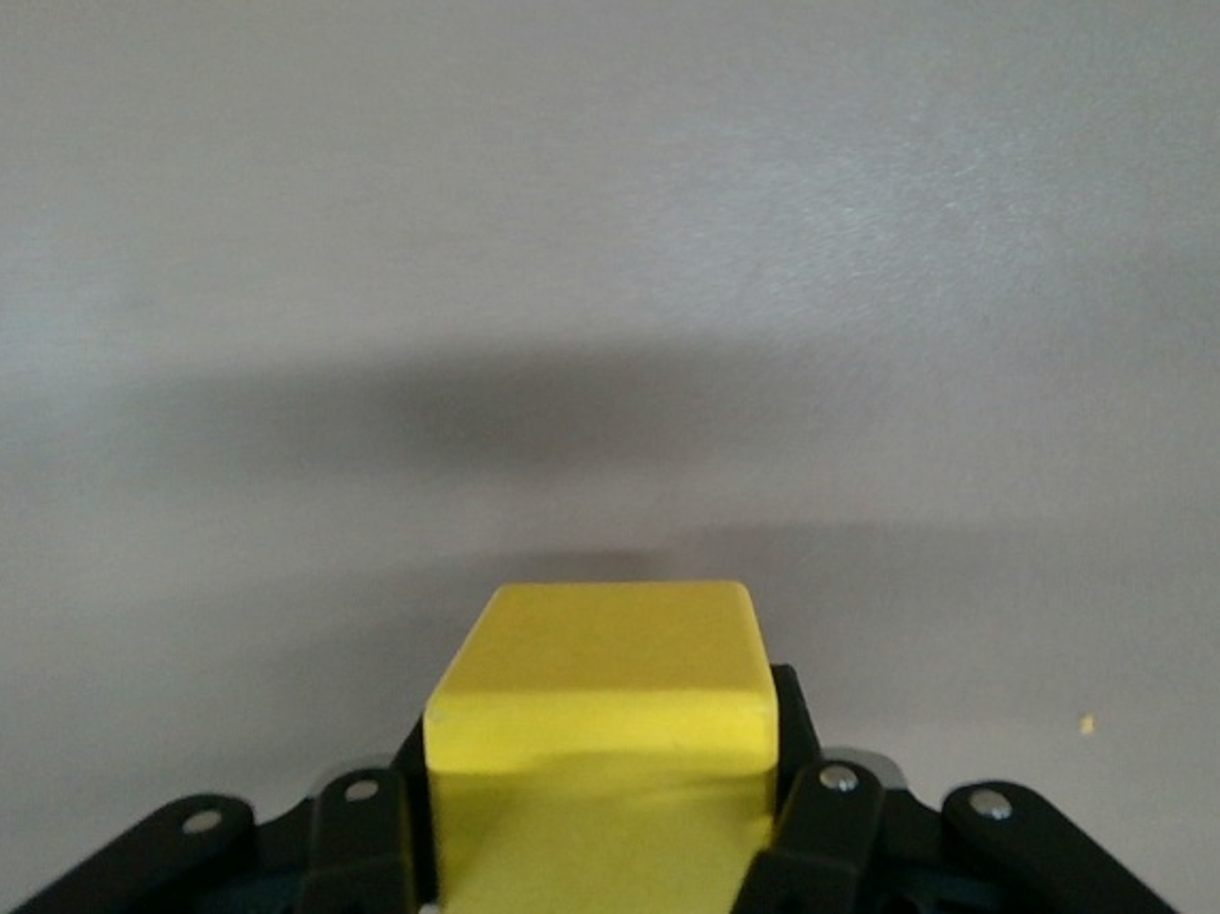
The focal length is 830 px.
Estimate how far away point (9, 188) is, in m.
0.19
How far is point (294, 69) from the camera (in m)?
0.19
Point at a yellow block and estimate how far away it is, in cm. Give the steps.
Pixel: (600, 721)
Opposite edges: (426, 748), (776, 748)
Apparent span = 776 - 426 = 350 px
Real span ≈ 5.0 cm
Distance from the camera = focal length * real span / apparent span = 830 * 5.0 / 350 = 11.9 cm
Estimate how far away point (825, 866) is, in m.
0.09
